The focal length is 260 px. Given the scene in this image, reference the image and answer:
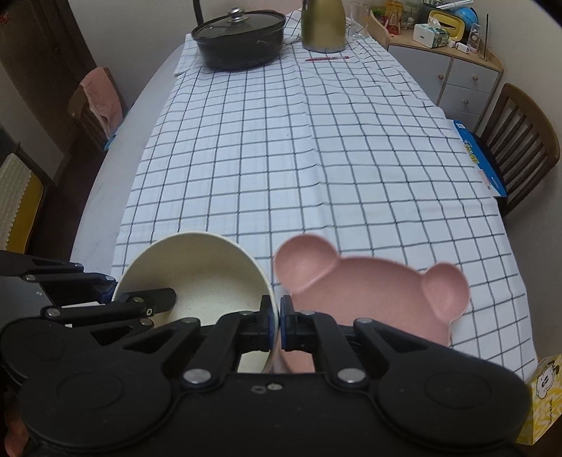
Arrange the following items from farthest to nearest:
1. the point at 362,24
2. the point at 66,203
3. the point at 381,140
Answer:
the point at 66,203 → the point at 362,24 → the point at 381,140

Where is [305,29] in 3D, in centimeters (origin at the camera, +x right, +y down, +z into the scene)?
(9.0, -63.7, 60.1)

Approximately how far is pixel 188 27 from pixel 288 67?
0.660m

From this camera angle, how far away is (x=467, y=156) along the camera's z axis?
0.413 m

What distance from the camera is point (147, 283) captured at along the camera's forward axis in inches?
6.63

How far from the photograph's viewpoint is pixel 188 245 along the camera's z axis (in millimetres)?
168

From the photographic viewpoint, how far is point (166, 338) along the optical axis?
81 millimetres

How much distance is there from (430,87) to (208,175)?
965mm

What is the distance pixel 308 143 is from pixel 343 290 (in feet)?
0.917

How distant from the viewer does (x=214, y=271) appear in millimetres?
185

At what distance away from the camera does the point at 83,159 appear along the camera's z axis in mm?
1663

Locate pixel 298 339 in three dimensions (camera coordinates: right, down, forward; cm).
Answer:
(0.9, 3.9, 9.6)

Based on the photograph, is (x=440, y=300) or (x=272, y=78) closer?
(x=440, y=300)

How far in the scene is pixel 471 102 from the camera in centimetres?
81.3

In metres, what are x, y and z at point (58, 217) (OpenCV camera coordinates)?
(-1.570, -0.158, 1.393)

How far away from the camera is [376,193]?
0.388 meters

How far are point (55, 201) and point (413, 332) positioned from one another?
2263 mm

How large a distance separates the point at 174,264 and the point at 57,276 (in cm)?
9.1

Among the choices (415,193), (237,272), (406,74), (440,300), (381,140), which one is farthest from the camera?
(406,74)

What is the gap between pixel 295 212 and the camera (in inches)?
15.12

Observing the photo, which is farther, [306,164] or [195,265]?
[306,164]

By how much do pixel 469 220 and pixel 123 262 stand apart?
57.7 centimetres

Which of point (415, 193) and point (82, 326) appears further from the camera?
point (415, 193)
